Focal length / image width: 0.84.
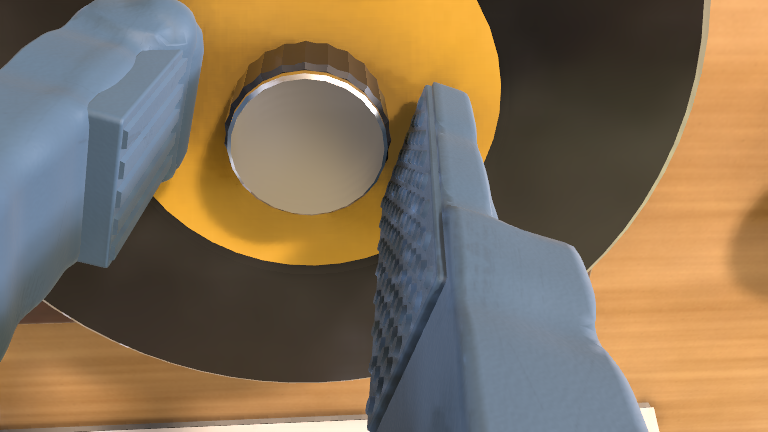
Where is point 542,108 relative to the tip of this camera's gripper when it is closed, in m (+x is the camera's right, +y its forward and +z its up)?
(0.033, 0.004, 0.009)

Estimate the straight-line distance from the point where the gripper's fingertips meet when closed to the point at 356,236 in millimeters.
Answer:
31

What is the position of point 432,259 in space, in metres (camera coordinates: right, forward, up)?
(0.006, 0.084, -0.006)

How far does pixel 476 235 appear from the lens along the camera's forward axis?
0.278 feet

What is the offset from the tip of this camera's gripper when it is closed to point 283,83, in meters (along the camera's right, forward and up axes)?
(-0.022, -0.023, 0.009)

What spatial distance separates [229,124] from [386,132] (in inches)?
1.24

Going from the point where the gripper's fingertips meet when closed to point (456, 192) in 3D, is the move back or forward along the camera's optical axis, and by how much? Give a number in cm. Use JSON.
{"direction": "back", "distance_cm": 4.7}

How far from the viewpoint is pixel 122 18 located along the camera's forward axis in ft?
0.36

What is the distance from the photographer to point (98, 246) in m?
0.10

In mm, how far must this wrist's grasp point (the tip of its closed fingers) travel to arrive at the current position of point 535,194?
40

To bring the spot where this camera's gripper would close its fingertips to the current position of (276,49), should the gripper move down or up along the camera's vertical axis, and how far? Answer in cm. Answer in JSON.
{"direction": "up", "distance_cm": 1.8}

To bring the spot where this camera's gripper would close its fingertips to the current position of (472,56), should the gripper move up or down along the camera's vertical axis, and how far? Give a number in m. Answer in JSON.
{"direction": "up", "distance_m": 0.018}

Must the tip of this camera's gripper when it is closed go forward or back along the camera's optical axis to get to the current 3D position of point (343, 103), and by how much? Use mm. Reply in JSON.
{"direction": "back", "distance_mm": 20}

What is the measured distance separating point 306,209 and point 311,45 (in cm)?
3.4

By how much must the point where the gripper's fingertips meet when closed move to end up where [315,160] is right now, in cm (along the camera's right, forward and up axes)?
(-1.7, -1.3, -0.5)

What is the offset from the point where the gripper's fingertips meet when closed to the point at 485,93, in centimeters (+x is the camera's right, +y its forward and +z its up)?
(1.9, 0.1, 1.1)

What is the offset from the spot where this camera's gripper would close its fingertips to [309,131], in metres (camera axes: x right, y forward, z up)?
(-0.018, -0.017, 0.001)

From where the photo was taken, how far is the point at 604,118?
0.15m

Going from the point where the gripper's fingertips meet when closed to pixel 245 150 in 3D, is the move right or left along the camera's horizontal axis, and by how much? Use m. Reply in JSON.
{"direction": "left", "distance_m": 0.031}

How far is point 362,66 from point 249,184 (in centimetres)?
3.4
